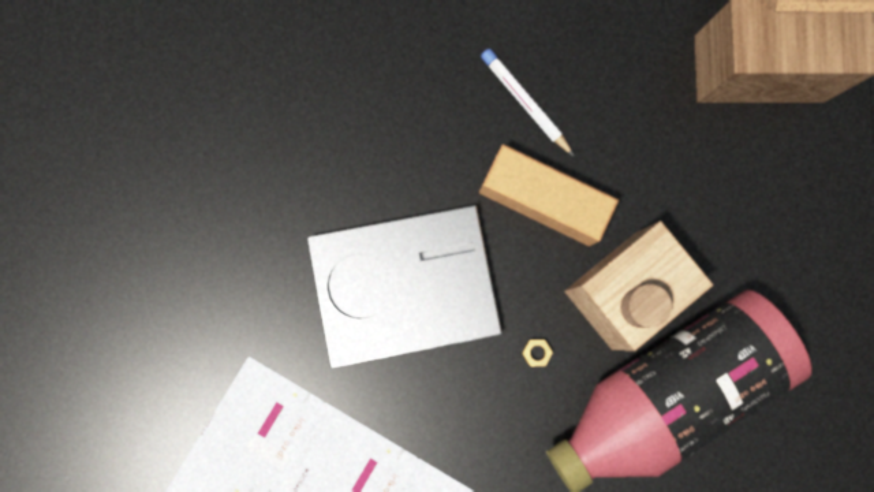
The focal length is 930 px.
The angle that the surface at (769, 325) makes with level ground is 23 degrees.
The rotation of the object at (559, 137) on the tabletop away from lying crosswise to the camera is 50 degrees.
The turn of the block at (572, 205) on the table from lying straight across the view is 26 degrees.
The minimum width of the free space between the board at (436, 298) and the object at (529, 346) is 19mm.
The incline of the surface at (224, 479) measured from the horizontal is 0 degrees.
